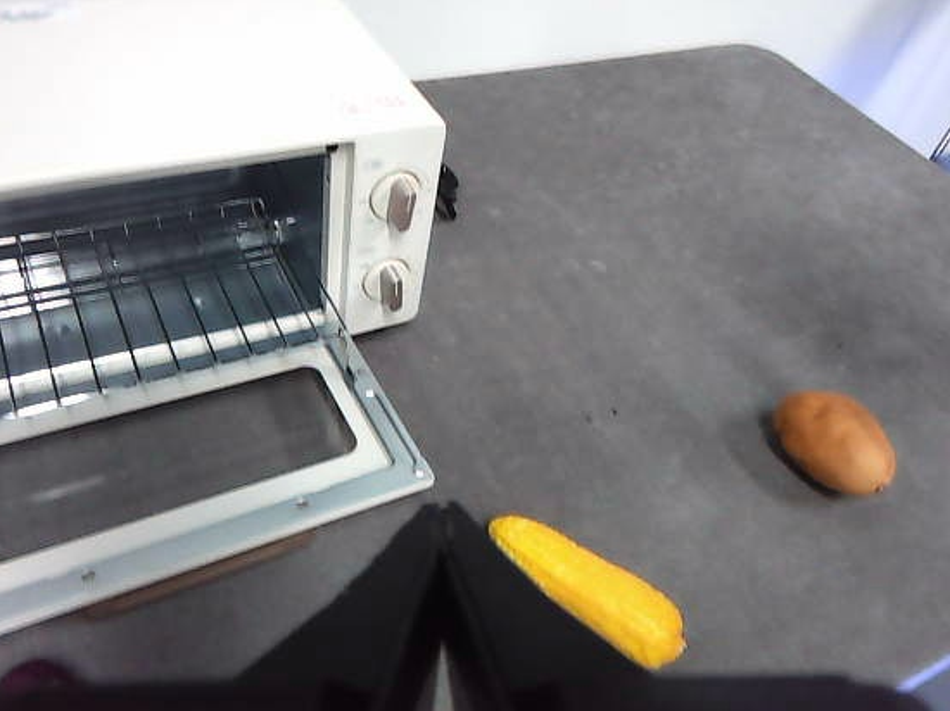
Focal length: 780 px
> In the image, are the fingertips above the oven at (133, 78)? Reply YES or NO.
NO
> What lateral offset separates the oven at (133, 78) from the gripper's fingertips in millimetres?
left 184 mm
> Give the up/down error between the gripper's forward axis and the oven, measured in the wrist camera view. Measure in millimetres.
up 70 mm
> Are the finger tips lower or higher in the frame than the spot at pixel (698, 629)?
higher
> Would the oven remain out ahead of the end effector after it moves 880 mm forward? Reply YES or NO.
NO
